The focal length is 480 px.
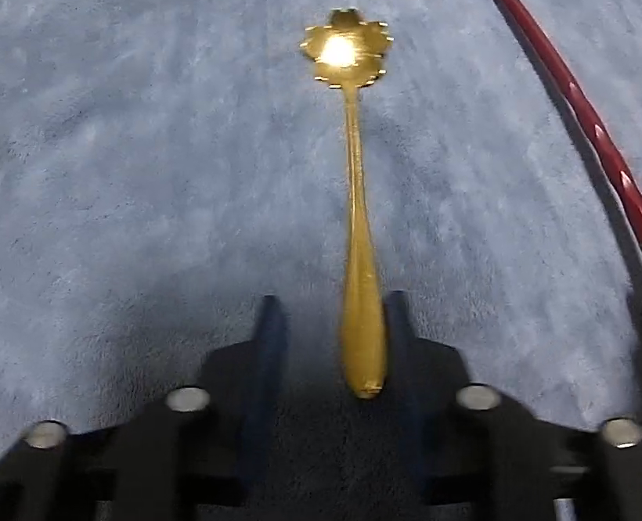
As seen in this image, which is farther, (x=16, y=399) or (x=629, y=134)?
(x=629, y=134)

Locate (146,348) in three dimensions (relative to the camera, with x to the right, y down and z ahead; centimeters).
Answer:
(-4.7, 2.5, 12.4)

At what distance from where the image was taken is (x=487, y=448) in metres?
0.070

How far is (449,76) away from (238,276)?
9.7 cm

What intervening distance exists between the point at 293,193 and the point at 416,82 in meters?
0.058

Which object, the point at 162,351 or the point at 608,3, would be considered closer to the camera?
the point at 162,351

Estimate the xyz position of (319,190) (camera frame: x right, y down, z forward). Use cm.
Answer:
(0.0, -2.0, 13.9)

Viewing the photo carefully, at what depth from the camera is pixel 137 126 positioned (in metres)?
0.143

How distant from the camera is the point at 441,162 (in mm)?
143

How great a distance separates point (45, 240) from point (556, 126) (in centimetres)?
17.3

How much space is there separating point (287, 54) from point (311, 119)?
0.028m

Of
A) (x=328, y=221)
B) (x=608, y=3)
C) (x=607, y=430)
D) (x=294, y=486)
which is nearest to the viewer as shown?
(x=607, y=430)

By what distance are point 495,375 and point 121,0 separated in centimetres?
18.8

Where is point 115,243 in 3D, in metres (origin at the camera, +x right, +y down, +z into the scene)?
(-0.060, -0.003, 0.132)

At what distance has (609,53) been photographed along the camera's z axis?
0.528ft

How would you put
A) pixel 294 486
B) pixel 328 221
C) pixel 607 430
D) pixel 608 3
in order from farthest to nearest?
pixel 608 3 > pixel 328 221 > pixel 294 486 > pixel 607 430

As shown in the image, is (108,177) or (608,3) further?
(608,3)

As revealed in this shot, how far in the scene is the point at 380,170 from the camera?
0.464 feet

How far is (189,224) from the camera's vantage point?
13.4 cm

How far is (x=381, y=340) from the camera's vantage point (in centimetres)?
12.0

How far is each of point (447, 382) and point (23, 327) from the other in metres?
0.117

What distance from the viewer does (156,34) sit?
0.503 feet

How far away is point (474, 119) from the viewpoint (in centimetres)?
14.8
